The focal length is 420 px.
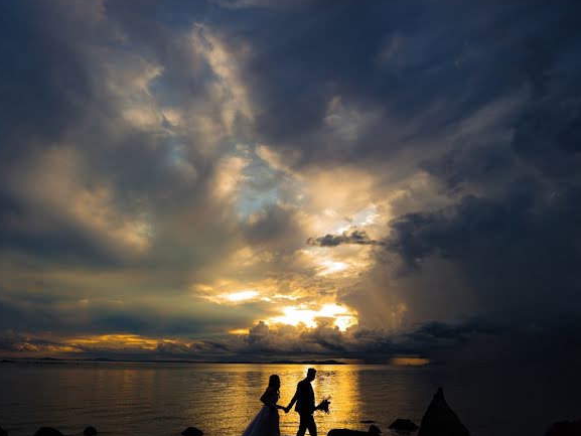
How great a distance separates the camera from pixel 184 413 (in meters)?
52.8

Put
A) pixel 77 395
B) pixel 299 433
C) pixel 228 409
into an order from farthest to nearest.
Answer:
pixel 77 395 > pixel 228 409 > pixel 299 433

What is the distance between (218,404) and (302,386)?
176 feet

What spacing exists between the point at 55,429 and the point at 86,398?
118ft

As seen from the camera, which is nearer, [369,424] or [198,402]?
[369,424]

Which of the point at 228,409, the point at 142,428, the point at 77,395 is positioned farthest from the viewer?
the point at 77,395

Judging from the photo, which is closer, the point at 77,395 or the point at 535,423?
the point at 535,423

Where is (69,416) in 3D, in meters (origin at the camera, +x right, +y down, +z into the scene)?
(-26.36, 23.97, 48.36)

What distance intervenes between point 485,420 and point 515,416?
723 cm

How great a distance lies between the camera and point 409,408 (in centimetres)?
6395

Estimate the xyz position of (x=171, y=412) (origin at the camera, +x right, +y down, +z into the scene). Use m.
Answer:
(-15.59, 25.77, 53.19)

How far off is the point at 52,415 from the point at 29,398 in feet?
83.3

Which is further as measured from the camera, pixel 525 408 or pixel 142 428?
pixel 525 408

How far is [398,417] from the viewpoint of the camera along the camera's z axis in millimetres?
53690

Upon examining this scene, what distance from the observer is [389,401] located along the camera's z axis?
250 feet

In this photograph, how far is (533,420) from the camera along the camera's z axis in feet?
171

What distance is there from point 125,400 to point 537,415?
61989mm

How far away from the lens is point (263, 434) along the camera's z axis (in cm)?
1497

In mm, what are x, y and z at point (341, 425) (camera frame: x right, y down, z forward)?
(5770, 23685, 45911)

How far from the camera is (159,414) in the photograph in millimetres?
51101

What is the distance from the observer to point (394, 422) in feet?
149

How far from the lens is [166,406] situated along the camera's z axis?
5966cm

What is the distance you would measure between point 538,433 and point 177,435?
36379mm
